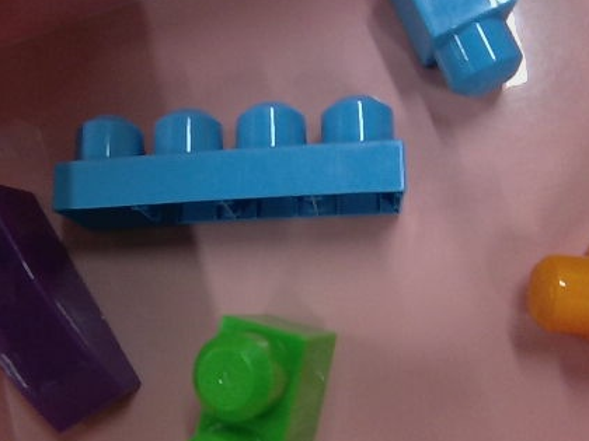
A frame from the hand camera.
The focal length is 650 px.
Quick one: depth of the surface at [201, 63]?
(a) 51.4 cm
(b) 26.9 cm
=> b
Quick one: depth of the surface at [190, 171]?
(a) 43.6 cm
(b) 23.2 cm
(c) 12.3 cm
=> b
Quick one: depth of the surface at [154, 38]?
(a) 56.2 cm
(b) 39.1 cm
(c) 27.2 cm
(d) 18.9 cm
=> c
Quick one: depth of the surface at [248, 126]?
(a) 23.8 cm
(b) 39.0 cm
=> a
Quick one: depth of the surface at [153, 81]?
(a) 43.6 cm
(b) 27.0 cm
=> b
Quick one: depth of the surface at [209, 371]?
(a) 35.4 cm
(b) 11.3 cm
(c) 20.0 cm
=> c
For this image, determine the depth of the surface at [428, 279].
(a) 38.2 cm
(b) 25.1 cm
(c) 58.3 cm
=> b
